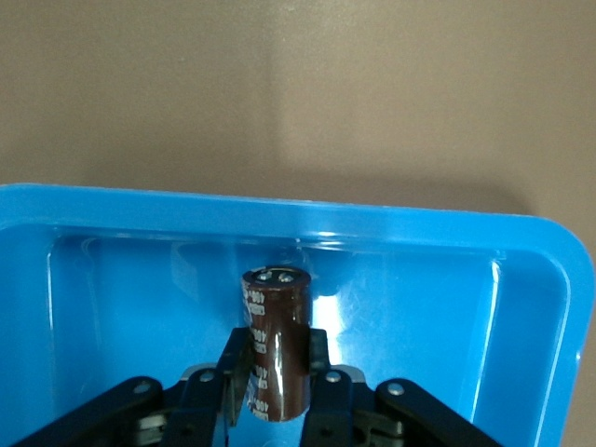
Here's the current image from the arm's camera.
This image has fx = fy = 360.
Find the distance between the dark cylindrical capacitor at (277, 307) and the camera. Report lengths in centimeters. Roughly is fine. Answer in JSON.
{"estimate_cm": 14}
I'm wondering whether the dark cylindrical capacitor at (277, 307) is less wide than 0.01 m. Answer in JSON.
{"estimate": false}
